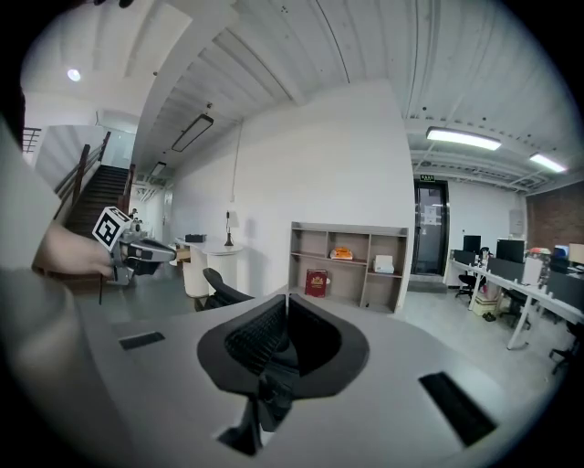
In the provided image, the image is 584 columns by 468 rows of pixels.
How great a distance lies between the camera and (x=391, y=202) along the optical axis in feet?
2.994

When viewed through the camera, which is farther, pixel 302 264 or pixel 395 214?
pixel 302 264

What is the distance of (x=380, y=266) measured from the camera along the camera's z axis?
87.1 centimetres

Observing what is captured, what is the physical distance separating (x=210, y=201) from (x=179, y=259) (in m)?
1.025

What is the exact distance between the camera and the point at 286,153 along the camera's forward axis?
1361mm

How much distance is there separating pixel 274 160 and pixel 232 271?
124.4cm

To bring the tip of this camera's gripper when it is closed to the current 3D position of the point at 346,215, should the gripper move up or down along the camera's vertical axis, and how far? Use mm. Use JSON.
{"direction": "up", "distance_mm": 177}

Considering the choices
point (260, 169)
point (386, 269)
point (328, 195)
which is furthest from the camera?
point (260, 169)

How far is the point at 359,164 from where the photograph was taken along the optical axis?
1024 millimetres

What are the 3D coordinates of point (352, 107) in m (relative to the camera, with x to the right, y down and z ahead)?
(0.607, -1.196, 1.013)

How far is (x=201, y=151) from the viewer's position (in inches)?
92.87

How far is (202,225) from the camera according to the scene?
218.0cm

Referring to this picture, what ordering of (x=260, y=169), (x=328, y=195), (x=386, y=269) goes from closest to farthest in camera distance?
(x=386, y=269), (x=328, y=195), (x=260, y=169)

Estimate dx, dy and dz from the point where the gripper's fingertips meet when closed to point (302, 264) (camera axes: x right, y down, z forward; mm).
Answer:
(121, 268, 1159)

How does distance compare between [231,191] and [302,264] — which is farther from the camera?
[231,191]

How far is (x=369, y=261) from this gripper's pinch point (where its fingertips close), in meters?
1.086

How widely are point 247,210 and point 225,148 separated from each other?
4.005ft

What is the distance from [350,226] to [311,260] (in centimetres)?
45.9

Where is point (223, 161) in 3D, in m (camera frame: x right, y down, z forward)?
(-1.057, -1.085, 1.921)

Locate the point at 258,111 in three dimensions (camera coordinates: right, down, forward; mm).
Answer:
(-446, -1682, 1569)

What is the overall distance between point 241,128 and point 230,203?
1.175 meters

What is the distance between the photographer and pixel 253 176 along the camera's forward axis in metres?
1.584

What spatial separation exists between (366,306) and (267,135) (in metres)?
2.033

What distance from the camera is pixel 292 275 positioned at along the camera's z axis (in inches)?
48.24

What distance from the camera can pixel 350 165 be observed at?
1.058 m

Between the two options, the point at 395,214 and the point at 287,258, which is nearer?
the point at 395,214

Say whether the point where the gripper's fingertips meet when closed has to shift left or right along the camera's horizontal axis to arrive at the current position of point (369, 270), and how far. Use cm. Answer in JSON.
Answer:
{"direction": "right", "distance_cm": 58.9}
